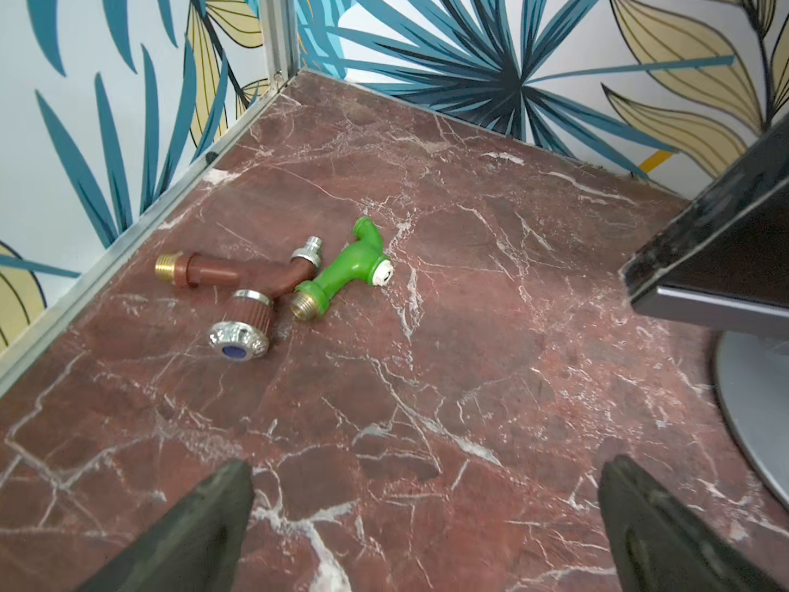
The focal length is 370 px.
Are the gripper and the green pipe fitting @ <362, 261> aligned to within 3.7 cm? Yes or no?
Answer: No.
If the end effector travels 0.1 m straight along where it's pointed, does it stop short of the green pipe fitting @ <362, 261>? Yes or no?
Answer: Yes.
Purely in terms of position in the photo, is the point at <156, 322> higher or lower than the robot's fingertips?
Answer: Higher.
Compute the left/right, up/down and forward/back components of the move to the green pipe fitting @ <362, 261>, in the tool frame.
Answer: Left by 5.1 cm, down by 4.5 cm and forward by 20.5 cm.
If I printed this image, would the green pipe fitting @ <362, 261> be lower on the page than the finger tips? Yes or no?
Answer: No.
